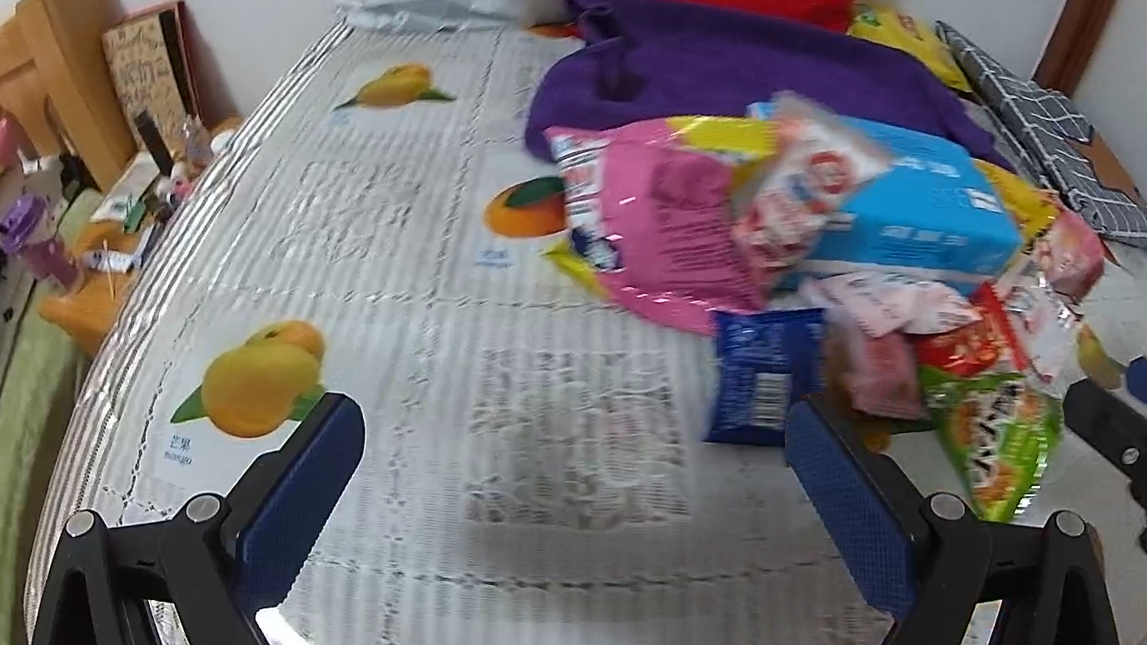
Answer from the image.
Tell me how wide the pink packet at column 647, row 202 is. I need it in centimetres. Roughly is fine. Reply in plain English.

The width of the pink packet at column 647, row 202 is 7 cm.

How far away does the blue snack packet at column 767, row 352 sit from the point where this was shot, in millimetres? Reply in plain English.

The blue snack packet at column 767, row 352 appears at a camera distance of 185 mm.

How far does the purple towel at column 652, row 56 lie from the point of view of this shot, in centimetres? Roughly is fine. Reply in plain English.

From the viewpoint of this photo, the purple towel at column 652, row 56 is 39 cm away.

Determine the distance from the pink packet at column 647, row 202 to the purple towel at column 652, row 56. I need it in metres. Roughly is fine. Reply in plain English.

The real-world distance between the pink packet at column 647, row 202 and the purple towel at column 652, row 56 is approximately 0.25 m.

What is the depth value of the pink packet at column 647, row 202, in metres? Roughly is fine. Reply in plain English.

In this image, the depth of the pink packet at column 647, row 202 is roughly 0.19 m.

